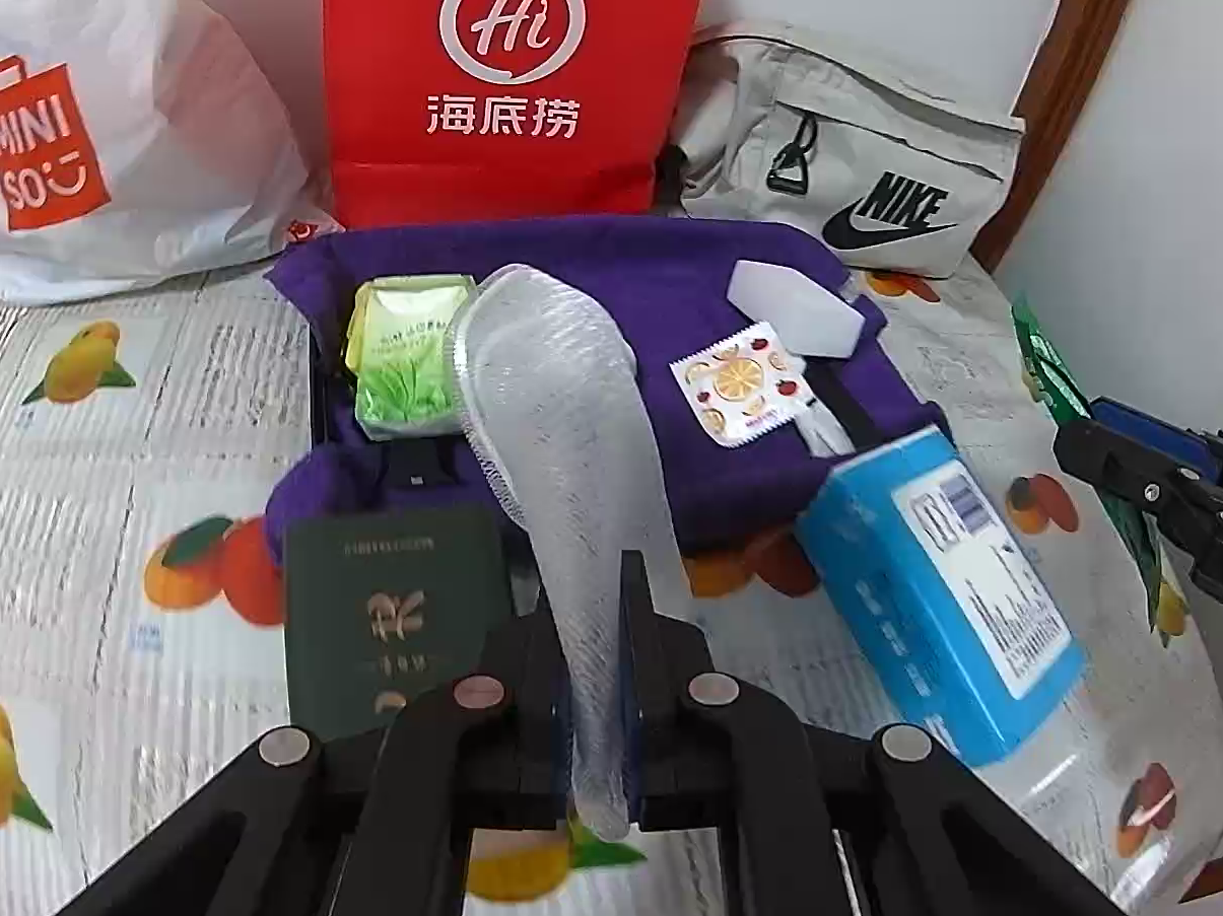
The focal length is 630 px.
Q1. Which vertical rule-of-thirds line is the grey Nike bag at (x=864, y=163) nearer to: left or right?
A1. Right

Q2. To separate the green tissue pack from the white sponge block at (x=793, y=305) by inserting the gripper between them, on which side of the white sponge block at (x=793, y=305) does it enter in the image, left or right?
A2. Left

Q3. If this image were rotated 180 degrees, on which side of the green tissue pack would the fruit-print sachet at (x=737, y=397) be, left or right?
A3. Left

